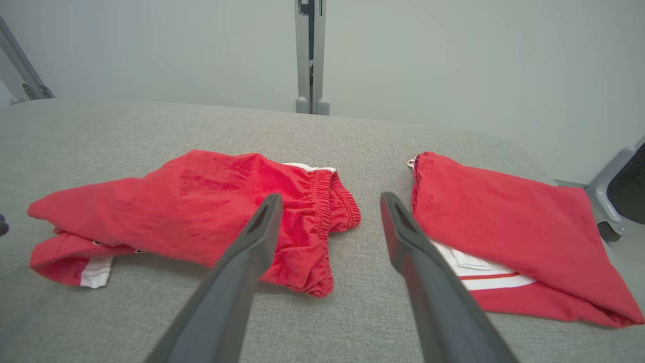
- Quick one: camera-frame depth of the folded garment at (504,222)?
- Roughly 253mm.
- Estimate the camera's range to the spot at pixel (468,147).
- Roughly 401mm.
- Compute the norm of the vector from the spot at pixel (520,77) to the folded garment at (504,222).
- Roughly 637mm.
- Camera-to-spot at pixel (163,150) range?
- Roughly 345mm.
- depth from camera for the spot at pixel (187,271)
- Roughly 223mm.
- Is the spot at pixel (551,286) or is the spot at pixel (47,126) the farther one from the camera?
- The spot at pixel (47,126).
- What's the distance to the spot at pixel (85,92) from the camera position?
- Roughly 890mm.
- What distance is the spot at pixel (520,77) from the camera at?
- Roughly 665mm.
